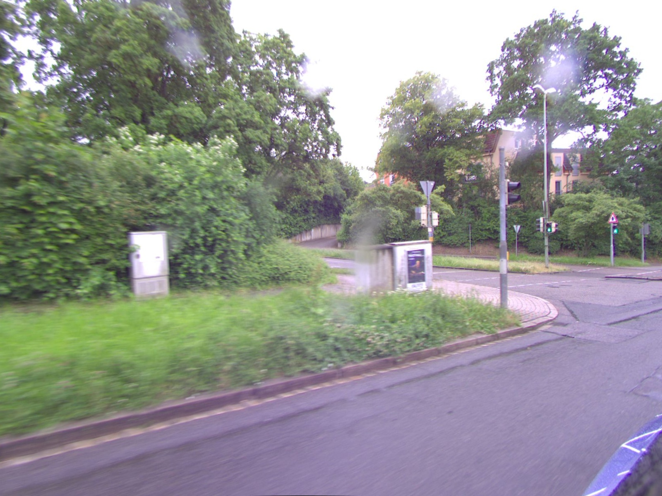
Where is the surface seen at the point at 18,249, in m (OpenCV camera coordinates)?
(-5.73, 0.03, 7.20)

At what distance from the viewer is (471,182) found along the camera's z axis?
43.6 meters

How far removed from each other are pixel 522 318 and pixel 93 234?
862cm

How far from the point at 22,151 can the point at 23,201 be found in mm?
1174

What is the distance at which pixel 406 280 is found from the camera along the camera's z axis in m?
8.45

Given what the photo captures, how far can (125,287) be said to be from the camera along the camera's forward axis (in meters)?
8.99

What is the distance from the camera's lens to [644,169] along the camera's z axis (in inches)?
1793

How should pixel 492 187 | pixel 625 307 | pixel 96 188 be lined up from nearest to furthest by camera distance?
pixel 96 188, pixel 625 307, pixel 492 187

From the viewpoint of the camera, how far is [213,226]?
9.83 meters

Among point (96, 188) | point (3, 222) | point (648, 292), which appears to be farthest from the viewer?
point (648, 292)

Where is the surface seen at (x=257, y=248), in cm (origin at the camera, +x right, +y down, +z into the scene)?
(-217, 0, 1194)

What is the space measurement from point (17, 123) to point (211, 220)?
165 inches

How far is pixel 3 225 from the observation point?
7103 mm

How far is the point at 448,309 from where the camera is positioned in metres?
7.09

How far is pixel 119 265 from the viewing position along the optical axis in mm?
8508

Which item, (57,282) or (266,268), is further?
(266,268)

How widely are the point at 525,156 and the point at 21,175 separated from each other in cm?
4784

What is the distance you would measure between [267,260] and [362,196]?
20.5 m

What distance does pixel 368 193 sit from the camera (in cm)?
3104

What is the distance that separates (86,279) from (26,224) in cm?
147

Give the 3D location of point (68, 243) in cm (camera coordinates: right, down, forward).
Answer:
(-516, -8, 776)

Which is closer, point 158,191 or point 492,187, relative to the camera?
point 158,191

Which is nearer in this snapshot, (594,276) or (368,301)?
(368,301)
